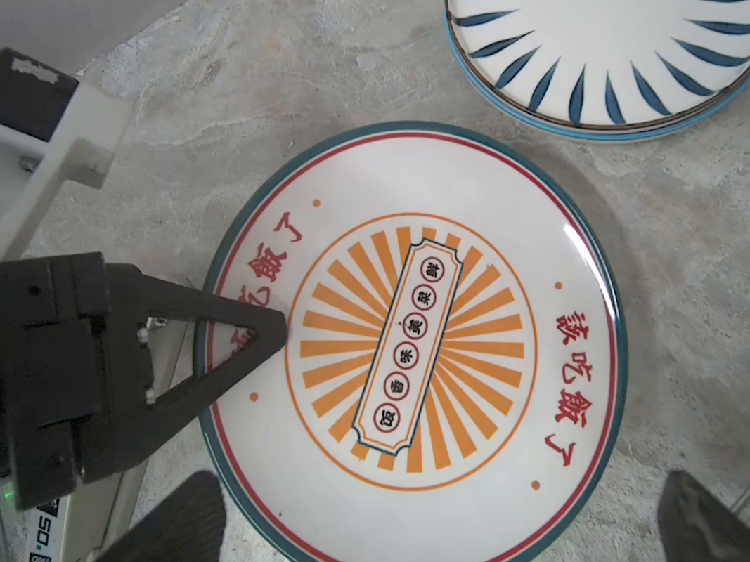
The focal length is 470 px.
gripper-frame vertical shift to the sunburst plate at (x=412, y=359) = down 81 mm
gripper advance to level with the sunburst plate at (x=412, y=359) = 131 mm
